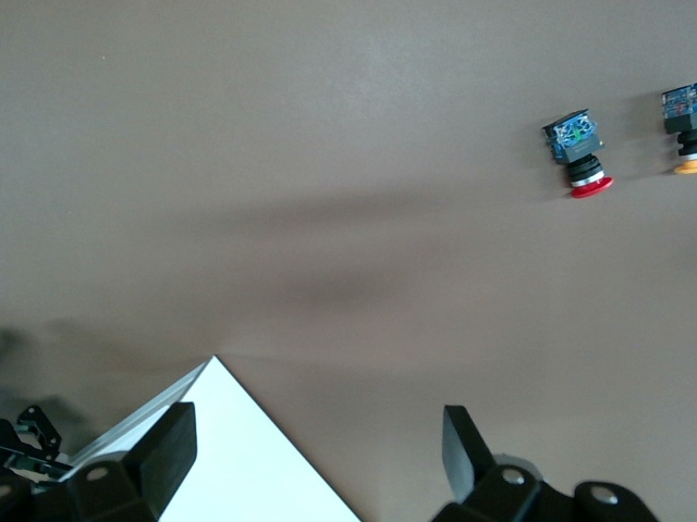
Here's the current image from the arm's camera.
Would you say the spot at pixel (671, 419) or the spot at pixel (168, 41) is farther from the camera?
=> The spot at pixel (671, 419).
For this image, determine the depth of the spot at pixel (264, 293).
=> 47.8 centimetres.
Let me know the depth of the spot at pixel (419, 245).
=> 45.6 centimetres.
I'd like to know which is nearer the camera: the spot at pixel (56, 449) or the spot at pixel (35, 50).
=> The spot at pixel (35, 50).
